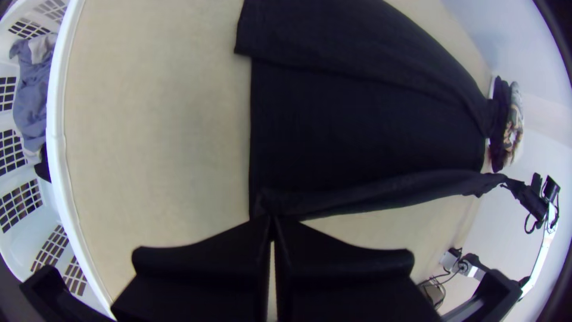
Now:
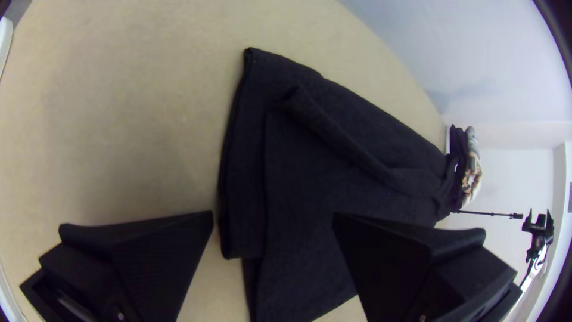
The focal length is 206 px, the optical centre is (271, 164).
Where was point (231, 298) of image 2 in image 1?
[240, 98]
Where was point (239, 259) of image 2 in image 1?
[251, 66]
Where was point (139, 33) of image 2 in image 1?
out of view
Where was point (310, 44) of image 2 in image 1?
out of view
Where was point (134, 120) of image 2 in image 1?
out of view
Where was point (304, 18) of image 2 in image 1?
out of view
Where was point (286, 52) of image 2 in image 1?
out of view
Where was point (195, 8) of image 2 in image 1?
out of view
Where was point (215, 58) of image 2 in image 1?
out of view
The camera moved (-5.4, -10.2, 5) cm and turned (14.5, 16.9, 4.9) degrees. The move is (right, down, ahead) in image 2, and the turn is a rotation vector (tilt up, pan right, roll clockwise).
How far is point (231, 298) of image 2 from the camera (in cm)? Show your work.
In image 1: (240, 98)
Lens distortion: too large to triangulate
Depth ≈ 11.8 cm
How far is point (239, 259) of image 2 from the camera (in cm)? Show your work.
In image 1: (251, 66)
Lens distortion: too large to triangulate
Depth ≈ 12.2 cm
